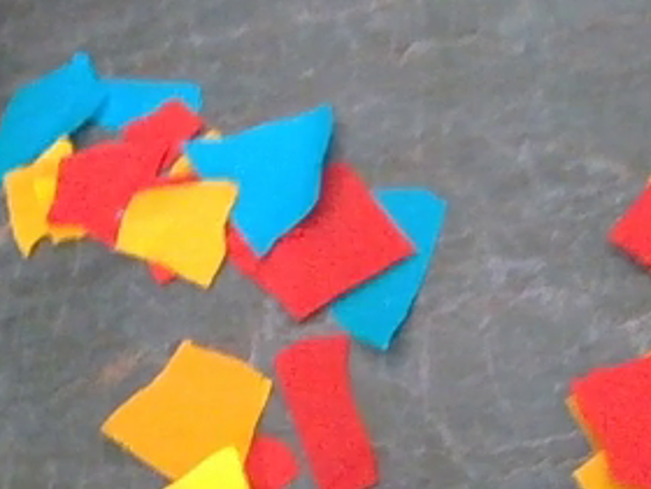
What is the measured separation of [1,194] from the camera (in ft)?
1.51

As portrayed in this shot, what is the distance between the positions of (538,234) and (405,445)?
0.340 feet

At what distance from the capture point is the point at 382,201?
397mm

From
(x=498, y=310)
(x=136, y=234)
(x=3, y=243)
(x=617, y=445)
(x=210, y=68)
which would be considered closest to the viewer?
(x=617, y=445)

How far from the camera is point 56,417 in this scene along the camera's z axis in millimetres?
369

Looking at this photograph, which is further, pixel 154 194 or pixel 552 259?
pixel 154 194

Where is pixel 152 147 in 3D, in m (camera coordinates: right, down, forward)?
(-0.085, -0.046, 0.449)

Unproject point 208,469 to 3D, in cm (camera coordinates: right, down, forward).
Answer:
(-4.5, 8.5, 33.7)

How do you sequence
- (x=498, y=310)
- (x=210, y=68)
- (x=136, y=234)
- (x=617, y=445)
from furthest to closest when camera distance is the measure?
(x=210, y=68) → (x=136, y=234) → (x=498, y=310) → (x=617, y=445)

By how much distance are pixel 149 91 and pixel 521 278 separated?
22.3 cm

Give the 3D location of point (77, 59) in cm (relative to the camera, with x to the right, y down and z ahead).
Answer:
(-13.5, -9.9, 50.4)

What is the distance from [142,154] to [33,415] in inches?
5.53

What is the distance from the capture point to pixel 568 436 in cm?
31.4

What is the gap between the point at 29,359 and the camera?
39.2 cm

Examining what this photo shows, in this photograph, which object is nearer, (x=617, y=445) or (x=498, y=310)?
(x=617, y=445)

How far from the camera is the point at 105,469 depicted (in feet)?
1.15

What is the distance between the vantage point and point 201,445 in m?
0.34

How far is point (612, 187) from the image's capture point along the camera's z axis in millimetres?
374

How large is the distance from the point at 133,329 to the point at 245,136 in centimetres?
10.8

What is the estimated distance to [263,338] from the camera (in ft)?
1.21

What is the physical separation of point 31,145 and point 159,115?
2.77 inches

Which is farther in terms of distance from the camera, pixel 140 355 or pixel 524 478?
pixel 140 355

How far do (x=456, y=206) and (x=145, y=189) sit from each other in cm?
14.6
